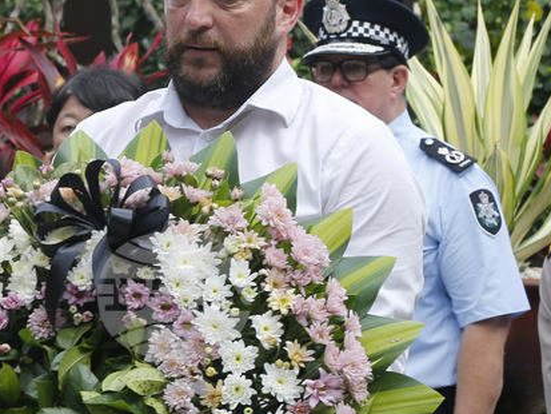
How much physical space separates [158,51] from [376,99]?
438 centimetres

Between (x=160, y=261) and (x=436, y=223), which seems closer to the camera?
(x=160, y=261)

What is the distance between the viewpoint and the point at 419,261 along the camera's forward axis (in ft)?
6.86

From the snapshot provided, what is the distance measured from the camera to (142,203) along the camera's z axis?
1.55 metres

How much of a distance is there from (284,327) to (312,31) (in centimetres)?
245

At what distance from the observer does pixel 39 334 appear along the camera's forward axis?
1.53m

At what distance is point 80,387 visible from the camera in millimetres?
1467

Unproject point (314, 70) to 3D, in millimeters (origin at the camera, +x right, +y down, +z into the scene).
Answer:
(105, -376, 3723)

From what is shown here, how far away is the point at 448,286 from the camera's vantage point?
10.8 feet

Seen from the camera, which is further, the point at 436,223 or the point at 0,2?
the point at 0,2

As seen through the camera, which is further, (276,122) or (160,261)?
(276,122)

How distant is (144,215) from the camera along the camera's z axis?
1.54 meters

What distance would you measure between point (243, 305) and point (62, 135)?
255 cm

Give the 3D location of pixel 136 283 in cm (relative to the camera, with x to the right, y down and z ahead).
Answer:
(-16, 9, 151)

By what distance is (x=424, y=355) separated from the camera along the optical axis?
3.28 m

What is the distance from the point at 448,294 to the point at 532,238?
127 centimetres

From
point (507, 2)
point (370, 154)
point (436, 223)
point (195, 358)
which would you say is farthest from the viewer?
point (507, 2)

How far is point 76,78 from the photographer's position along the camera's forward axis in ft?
13.4

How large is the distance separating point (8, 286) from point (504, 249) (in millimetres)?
1958

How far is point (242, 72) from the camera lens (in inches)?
80.2

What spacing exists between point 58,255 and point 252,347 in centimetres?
25

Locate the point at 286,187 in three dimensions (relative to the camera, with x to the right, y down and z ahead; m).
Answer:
(0.01, -0.02, 1.75)

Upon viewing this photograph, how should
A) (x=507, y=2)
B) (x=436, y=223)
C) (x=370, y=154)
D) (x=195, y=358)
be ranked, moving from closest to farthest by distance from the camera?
(x=195, y=358) → (x=370, y=154) → (x=436, y=223) → (x=507, y=2)
